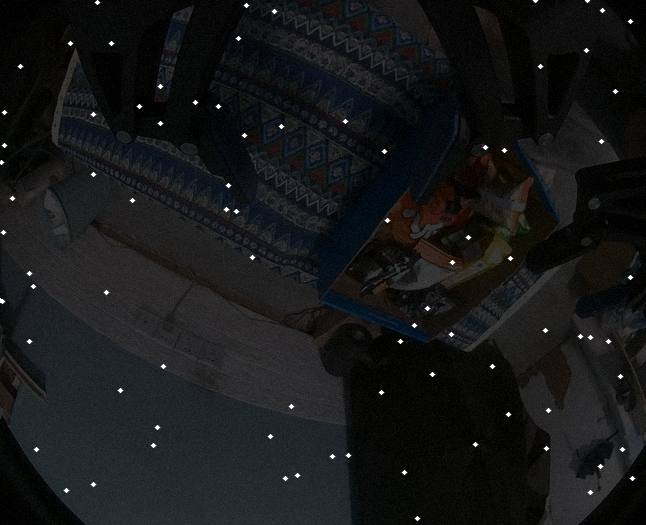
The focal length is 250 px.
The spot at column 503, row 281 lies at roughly 0.315 m from the camera.
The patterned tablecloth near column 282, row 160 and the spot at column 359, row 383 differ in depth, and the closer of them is the patterned tablecloth near column 282, row 160.
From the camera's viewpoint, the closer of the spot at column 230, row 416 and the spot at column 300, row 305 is the spot at column 230, row 416.
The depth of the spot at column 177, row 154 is 0.298 m.
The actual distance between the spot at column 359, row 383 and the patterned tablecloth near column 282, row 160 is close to 0.849 m.
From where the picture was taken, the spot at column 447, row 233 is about 0.357 m away.
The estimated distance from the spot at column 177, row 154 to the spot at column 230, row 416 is 0.713 m.
